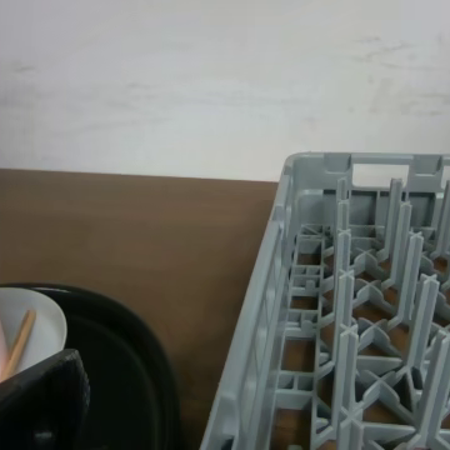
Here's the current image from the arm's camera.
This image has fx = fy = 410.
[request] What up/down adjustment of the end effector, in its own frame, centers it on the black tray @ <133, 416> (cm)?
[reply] Down by 16.6 cm
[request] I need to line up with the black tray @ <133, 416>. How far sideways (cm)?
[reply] Left by 10.0 cm
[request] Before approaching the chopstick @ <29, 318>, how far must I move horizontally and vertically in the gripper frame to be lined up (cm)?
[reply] Left by 21.4 cm / down by 14.6 cm
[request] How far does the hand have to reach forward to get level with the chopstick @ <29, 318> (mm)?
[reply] Approx. 207 mm
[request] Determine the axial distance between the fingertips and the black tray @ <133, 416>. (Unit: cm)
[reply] Approx. 12.5 cm
